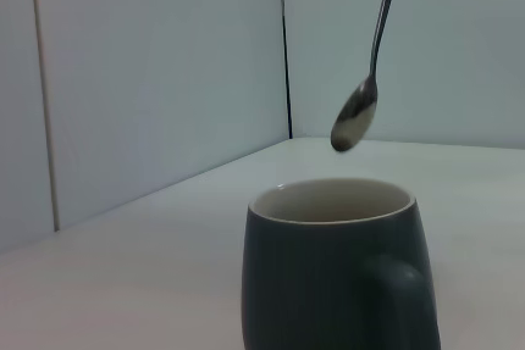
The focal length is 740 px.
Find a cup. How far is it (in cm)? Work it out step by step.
Pixel: (337, 284)
Edge pixels: (243, 268), (429, 268)
Apparent size = 429 - 243 = 186 px
Real size ≈ 8.0 cm
Distance from the camera = focal length * real size / apparent size = 740 * 8.0 / 186 = 31.8 cm
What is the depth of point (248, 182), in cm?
75.2
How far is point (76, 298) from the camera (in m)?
0.485
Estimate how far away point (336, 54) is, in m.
0.922
